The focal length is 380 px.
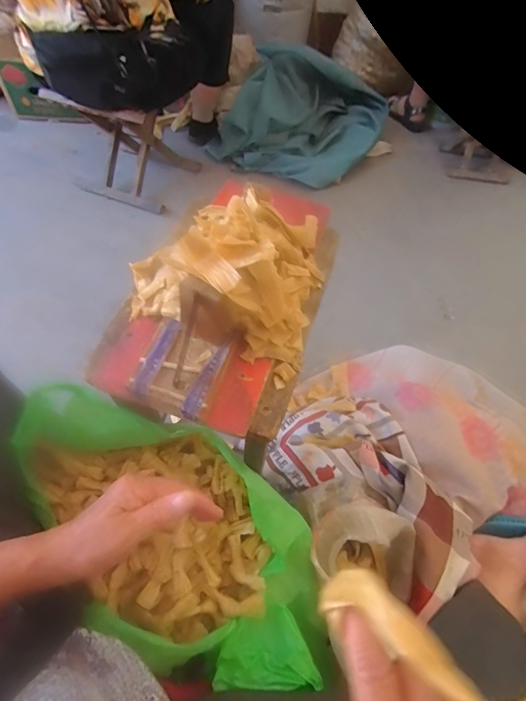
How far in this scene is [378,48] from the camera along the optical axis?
1.56 m

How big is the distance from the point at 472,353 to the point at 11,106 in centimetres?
184.8

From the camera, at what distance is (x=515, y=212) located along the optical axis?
1.30m

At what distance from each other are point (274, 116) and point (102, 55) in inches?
24.76

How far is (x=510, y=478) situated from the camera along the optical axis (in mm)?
721

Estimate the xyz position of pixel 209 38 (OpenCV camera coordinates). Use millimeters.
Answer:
(-159, -933, 1128)

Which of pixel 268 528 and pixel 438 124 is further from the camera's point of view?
pixel 438 124

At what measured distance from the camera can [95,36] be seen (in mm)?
854

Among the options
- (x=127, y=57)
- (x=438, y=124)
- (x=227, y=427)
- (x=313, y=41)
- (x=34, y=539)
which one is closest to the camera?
(x=34, y=539)

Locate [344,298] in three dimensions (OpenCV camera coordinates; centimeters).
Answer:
(24.5, -15.7, 113.2)

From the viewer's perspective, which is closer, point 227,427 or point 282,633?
point 227,427

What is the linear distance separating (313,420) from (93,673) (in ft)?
1.66

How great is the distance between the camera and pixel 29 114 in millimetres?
1436

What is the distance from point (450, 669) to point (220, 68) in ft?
5.10

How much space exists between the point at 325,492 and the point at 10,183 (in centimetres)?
140.2

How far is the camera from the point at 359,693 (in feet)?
0.62

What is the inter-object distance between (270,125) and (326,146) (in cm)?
22.3

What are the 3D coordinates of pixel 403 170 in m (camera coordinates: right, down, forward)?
(0.519, -0.666, 1.396)

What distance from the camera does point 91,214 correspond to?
1.20 meters

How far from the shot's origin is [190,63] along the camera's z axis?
3.761ft

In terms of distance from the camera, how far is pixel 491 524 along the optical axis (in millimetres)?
717

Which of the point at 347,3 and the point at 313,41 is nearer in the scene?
the point at 347,3

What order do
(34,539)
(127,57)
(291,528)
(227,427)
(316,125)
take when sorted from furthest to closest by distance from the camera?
(316,125) → (127,57) → (291,528) → (227,427) → (34,539)
